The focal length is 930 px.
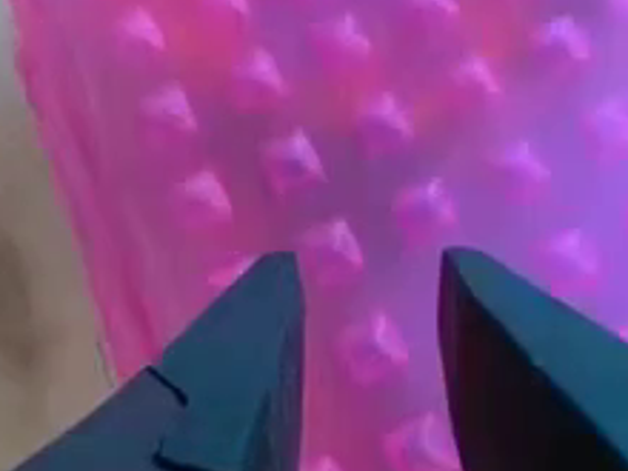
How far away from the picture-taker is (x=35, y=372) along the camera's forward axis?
0.694 feet

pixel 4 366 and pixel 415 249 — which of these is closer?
pixel 415 249

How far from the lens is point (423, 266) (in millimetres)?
151

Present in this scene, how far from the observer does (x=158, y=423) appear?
67 millimetres

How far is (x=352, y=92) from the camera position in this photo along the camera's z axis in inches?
6.21

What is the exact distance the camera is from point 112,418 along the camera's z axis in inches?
2.67

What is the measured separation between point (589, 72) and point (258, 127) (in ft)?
0.188

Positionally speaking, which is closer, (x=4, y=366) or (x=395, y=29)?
(x=395, y=29)

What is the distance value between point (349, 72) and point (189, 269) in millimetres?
43

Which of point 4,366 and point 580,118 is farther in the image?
point 4,366

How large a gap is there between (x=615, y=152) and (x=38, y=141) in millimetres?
135

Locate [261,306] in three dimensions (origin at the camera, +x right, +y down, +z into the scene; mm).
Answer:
(-5, 7, 89)

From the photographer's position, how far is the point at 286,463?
86 mm

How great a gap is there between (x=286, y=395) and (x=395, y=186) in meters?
0.076

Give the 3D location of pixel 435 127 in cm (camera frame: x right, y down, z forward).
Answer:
(2.0, -1.8, 15.6)

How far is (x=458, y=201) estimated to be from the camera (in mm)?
153

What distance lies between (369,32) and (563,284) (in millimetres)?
53

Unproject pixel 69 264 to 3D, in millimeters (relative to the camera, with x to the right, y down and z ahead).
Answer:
(-57, 6, 217)

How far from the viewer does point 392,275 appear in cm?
15.1

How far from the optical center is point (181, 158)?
0.158 metres

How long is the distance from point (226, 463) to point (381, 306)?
9.0 centimetres
